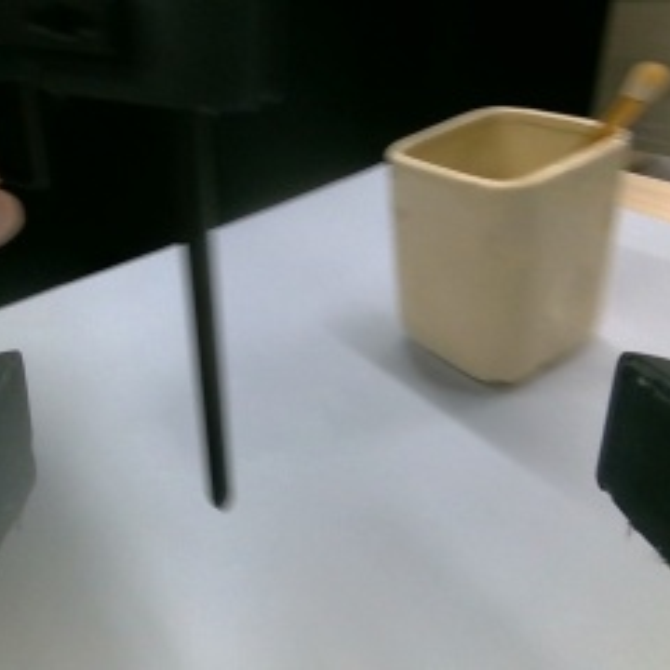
**How far back from the lens is the cup?
[A] 21.4 cm
[B] 47.5 cm
[C] 31.9 cm
[D] 70.7 cm**
[C] 31.9 cm

**Determine the physical width of the cup.
[A] 4.7 cm
[B] 2.2 cm
[C] 9.9 cm**
[C] 9.9 cm

